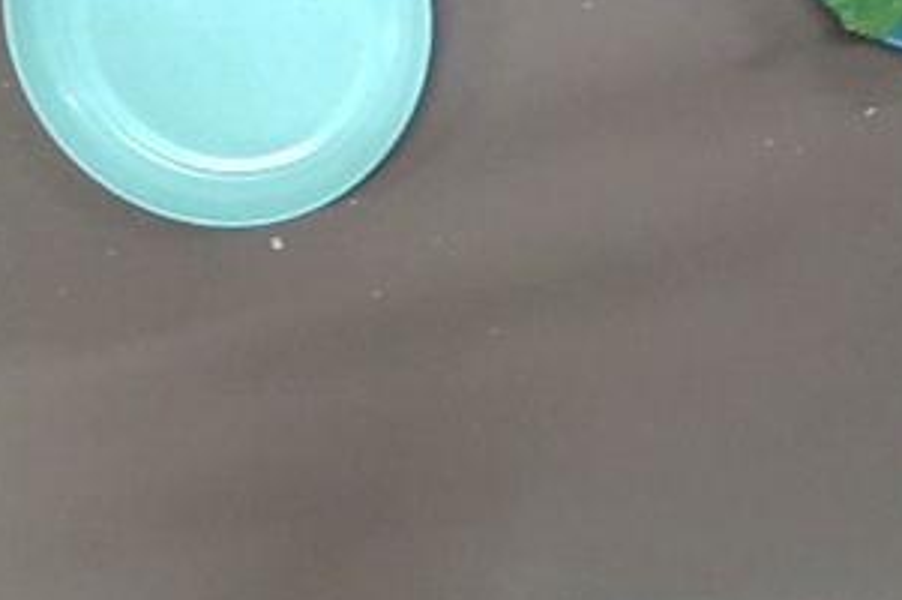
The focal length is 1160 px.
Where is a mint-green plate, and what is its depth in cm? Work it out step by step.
Position in the image: (217, 16)
Edge pixels: (4, 10), (430, 10)
Size in the image = 430 − 4 = 426 px
Physical size ≈ 19.8 cm
Depth = focal length × physical size / size in the image = 1160 × 19.8 / 426 = 53.9 cm
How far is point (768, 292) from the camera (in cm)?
62.8
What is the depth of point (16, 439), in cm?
63.8
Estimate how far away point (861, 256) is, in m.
0.623
